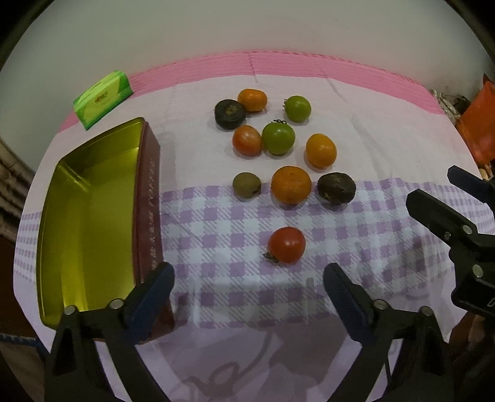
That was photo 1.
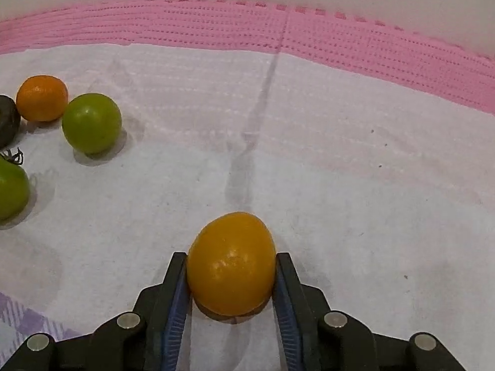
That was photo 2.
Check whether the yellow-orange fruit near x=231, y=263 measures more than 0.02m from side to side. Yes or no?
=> yes
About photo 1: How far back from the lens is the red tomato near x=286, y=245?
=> 0.142m
